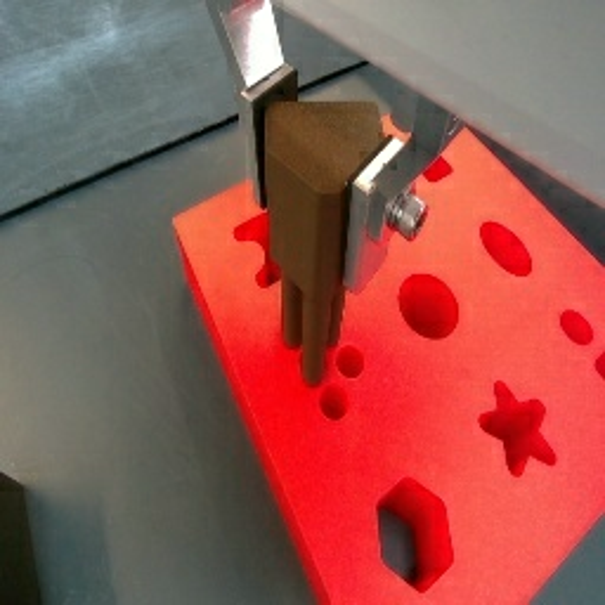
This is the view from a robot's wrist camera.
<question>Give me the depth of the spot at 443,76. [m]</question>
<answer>The spot at 443,76 sits about 0.069 meters away.</answer>
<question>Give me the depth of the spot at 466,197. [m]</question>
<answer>The spot at 466,197 sits about 0.256 meters away.</answer>
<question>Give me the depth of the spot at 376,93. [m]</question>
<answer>The spot at 376,93 sits about 0.387 meters away.</answer>
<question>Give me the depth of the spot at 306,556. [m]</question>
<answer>The spot at 306,556 sits about 0.174 meters away.</answer>
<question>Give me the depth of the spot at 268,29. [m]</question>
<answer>The spot at 268,29 sits about 0.125 meters away.</answer>
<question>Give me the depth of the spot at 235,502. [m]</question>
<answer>The spot at 235,502 sits about 0.211 meters away.</answer>
